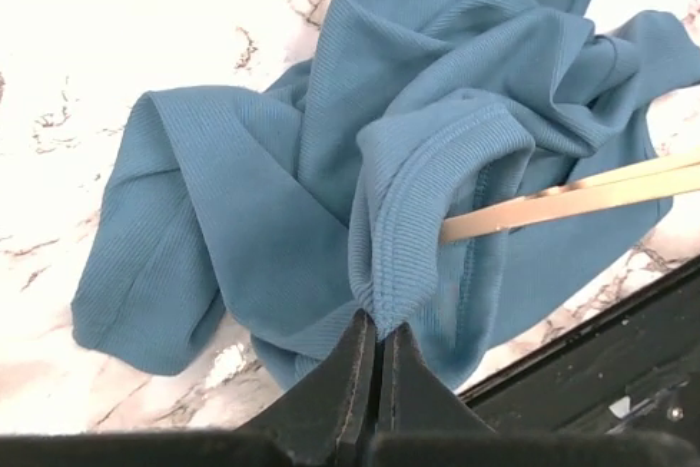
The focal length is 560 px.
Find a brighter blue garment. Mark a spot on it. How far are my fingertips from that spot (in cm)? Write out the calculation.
Where the fingertips would meet: at (389, 334), depth ≈ 14.9 cm
Brighter blue garment: at (407, 83), depth ≈ 25.1 cm
Forward = object depth - fingertip depth = 25.1 - 14.9 = 10.2 cm
Right of the fingertips ≈ 0.4 cm
Down from the fingertips ≈ -9.9 cm
Straight-line distance = √(forward² + right² + down²) = √(10.2² + 0.4² + (-9.9)²) = 14.2 cm
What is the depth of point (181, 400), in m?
0.261
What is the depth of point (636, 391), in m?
0.362
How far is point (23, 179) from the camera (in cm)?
23.2
